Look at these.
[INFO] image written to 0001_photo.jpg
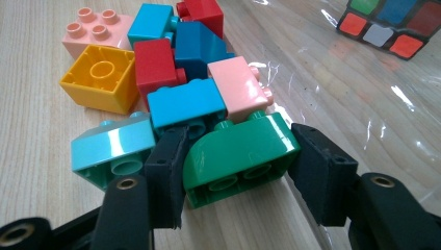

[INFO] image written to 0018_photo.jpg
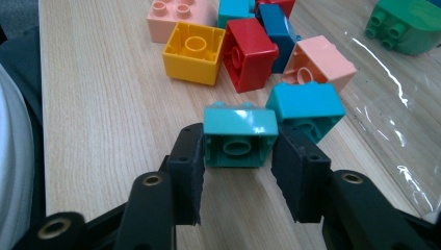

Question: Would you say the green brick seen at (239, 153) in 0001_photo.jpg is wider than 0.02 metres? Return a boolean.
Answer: True

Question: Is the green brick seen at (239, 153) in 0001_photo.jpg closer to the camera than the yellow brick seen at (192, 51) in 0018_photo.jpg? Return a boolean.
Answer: True

